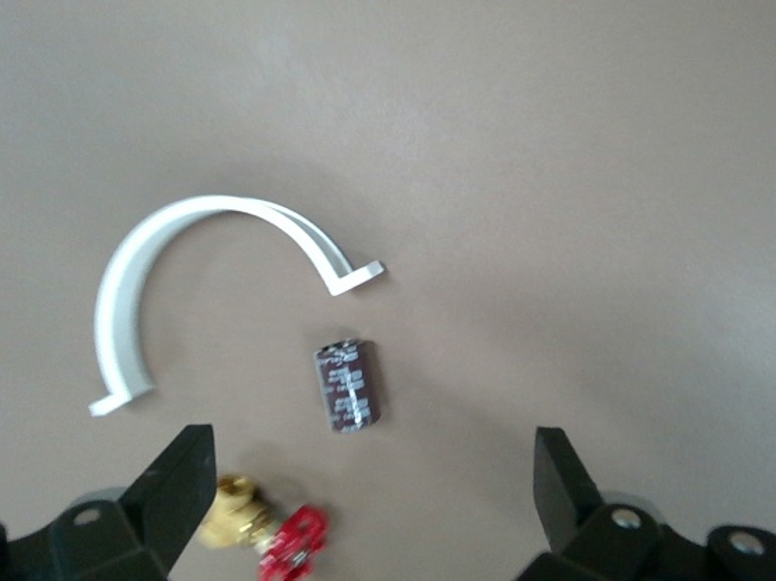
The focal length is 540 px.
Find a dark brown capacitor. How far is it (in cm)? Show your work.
Location: (347, 386)
Opposite edges: (337, 342), (356, 430)
Size in pixels = √((356 − 337)² + (430 − 342)²) = 90 px
Actual size ≈ 4.9 cm
Depth = focal length × actual size / size in pixels = 540 × 4.9 / 90 = 29.4 cm
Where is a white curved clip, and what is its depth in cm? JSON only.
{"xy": [140, 253], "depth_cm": 33.3}
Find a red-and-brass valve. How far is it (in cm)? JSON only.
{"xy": [267, 539], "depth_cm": 32.1}
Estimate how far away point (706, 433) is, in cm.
29.6
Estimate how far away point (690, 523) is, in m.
0.30
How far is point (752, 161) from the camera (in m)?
0.28
